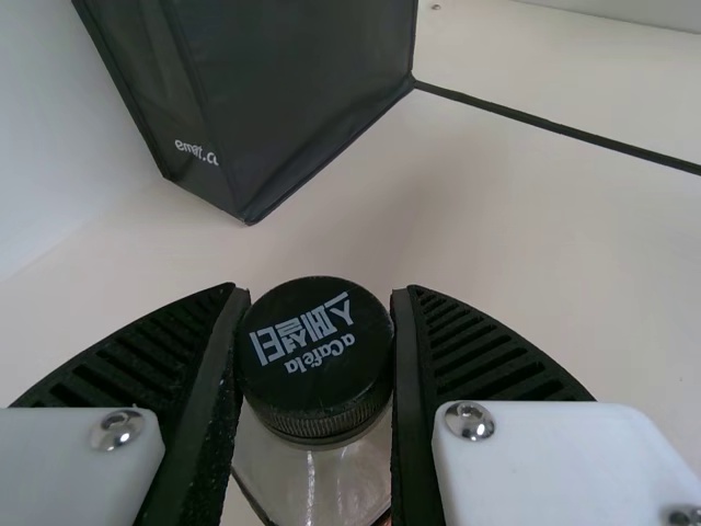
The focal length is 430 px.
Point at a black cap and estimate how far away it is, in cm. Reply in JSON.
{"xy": [314, 339], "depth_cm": 10.5}
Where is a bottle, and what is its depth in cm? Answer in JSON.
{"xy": [310, 465], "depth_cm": 11.3}
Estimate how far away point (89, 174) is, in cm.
38.6
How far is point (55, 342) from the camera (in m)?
0.326
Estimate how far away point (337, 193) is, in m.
0.408
